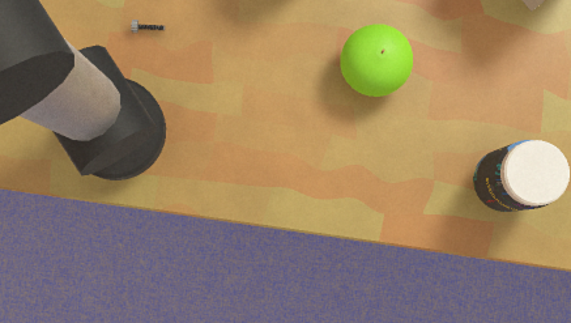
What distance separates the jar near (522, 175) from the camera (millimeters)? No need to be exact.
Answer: Roughly 773 mm from the viewpoint.
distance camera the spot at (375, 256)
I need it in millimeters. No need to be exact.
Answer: Its depth is about 1782 mm.
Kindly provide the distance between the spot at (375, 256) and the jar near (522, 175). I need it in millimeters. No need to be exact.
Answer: Roughly 1027 mm in a straight line.
